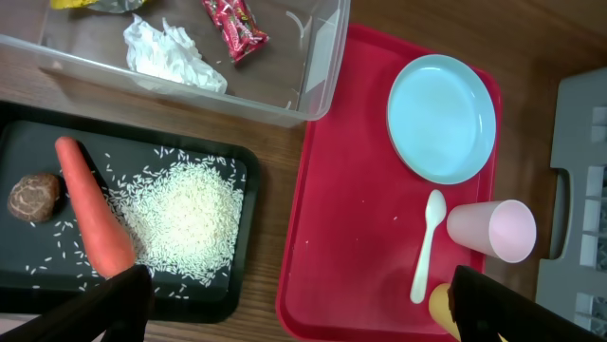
<question>Gripper vs the tub at (313, 57) in the camera picture: move up or move down to point straight at it?</question>
<answer>Up.</answer>
<question>The tub at (313, 57), relative to the gripper: left side or right side?</question>
<answer>Right.</answer>
<question>How much left-right adjustment before the fingers are lined up with the black tray at (27, 142)?</question>
<answer>11.1 inches left.</answer>
<question>Horizontal alignment with the carrot at (90, 218) requires moving which way, left or right?</question>
<answer>Left.</answer>
